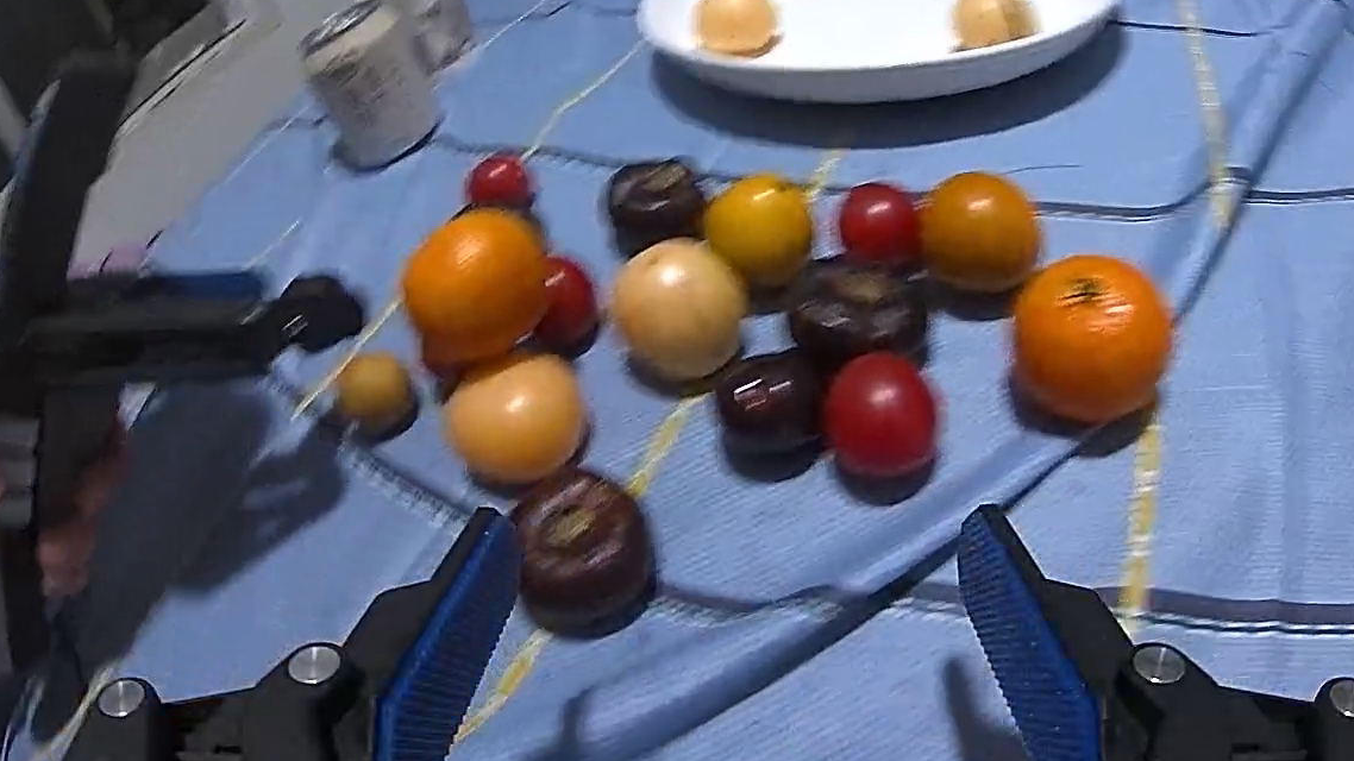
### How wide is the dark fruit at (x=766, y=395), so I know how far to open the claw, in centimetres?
Around 2.7 centimetres across.

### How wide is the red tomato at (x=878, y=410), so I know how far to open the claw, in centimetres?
Around 2.8 centimetres across.

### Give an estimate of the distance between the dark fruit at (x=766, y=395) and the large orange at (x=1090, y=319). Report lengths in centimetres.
Approximately 8.3 centimetres.

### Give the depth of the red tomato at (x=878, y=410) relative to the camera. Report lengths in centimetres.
The camera is 17.3 centimetres from the red tomato at (x=878, y=410).

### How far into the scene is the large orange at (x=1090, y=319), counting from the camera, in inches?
It's roughly 6.4 inches from the lens.

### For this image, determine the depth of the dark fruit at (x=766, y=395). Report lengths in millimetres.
Close to 185 millimetres.

